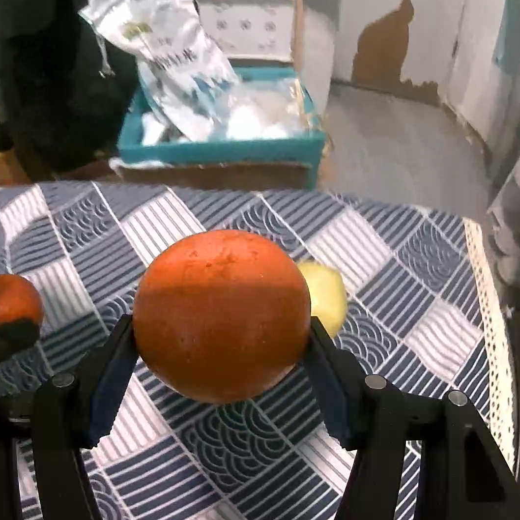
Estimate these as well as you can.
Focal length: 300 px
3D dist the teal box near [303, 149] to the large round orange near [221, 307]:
439 millimeters
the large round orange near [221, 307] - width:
60 millimeters
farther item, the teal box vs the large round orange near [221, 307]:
the teal box
